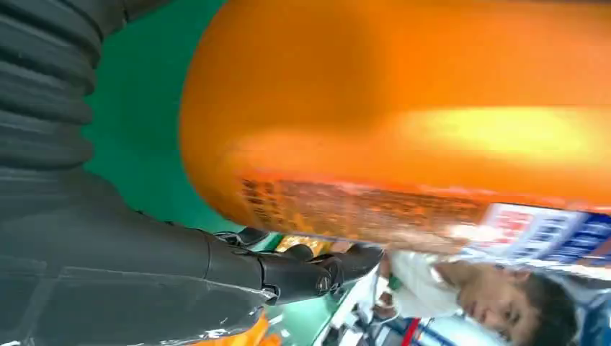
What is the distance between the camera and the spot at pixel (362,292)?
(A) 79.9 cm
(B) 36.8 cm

(A) 79.9 cm

